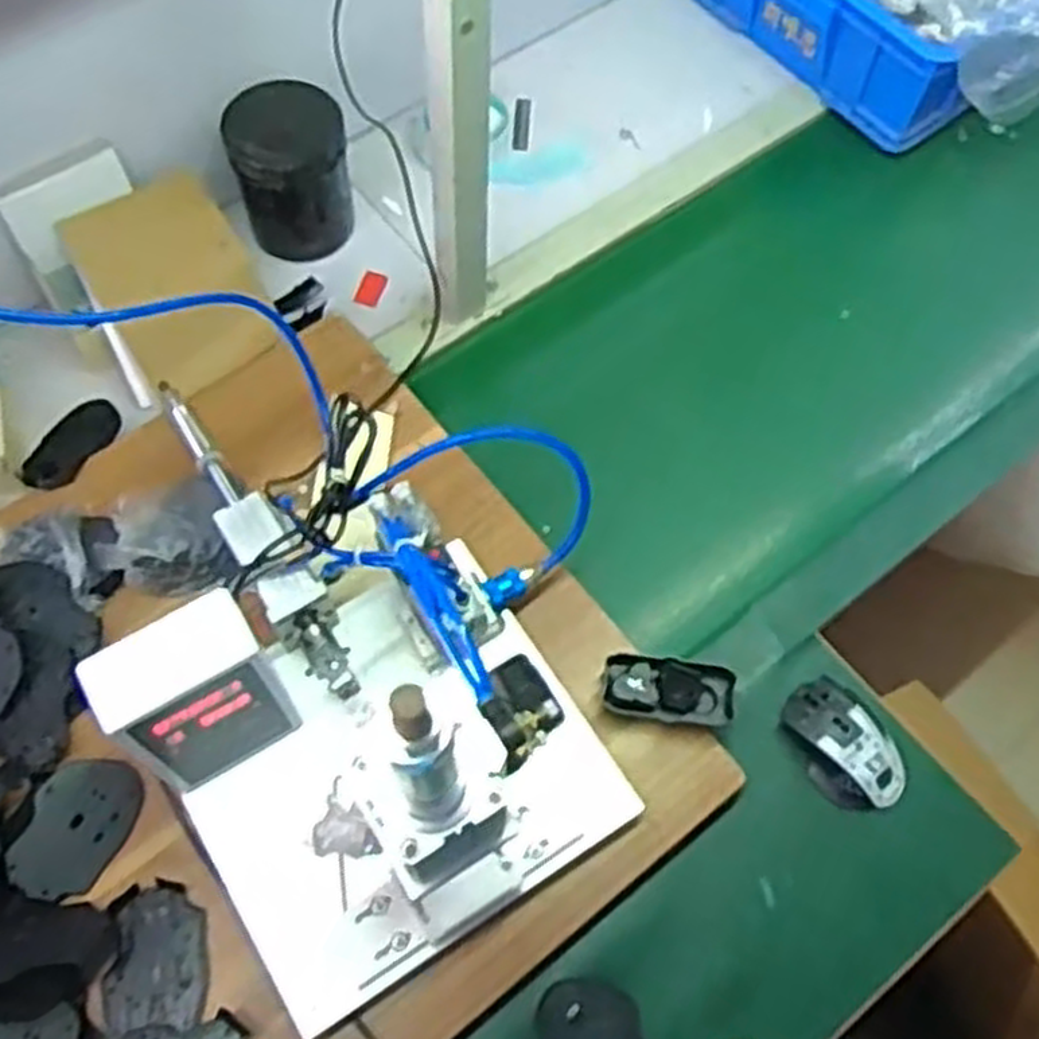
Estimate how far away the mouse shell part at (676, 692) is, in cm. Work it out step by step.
Edge pixels: (602, 684), (733, 697)
Actual size ≈ 11.1 cm
Size in the image = sqrt((733 - 602)^2 + (697 - 684)^2) = 132 px
Focal length ≈ 1040 px
Distance from the camera = focal length * actual size / size in the image = 1040 * 11.1 / 132 = 87.5 cm
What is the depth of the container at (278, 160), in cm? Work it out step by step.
Edge pixels: (270, 81), (315, 261)
Actual size ≈ 18.8 cm
Size in the image = sqrt((315 - 270)^2 + (261 - 81)^2) = 186 px
Distance from the camera = focal length * actual size / size in the image = 1040 * 18.8 / 186 = 105.1 cm
